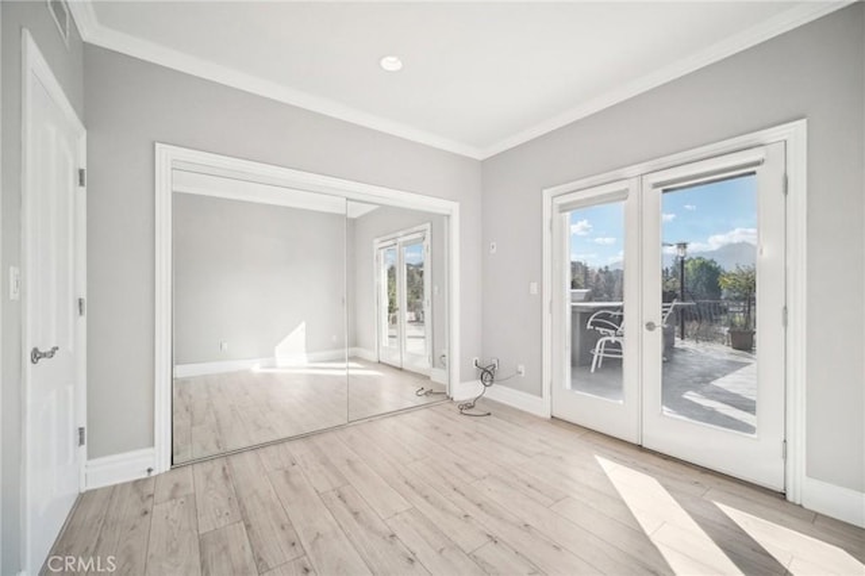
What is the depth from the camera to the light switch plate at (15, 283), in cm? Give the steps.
Edges: (14, 266), (14, 300)
Actual size parallel to the image plane ≈ 13.6 cm
Size in pixels = 300 − 266 = 34 px
Focal length ≈ 350 px
Distance = focal length × actual size / size in pixels = 350 × 13.6 / 34 = 140.0 cm
